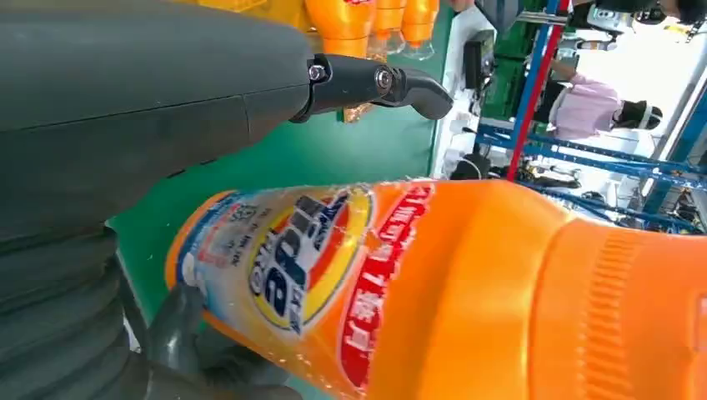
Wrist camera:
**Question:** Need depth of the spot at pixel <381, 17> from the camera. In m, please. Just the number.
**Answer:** 0.443

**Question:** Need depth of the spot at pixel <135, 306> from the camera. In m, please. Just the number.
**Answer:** 0.317

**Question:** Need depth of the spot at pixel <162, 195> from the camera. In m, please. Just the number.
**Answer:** 0.309

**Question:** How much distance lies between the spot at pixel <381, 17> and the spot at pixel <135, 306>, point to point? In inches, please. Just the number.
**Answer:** 16.3

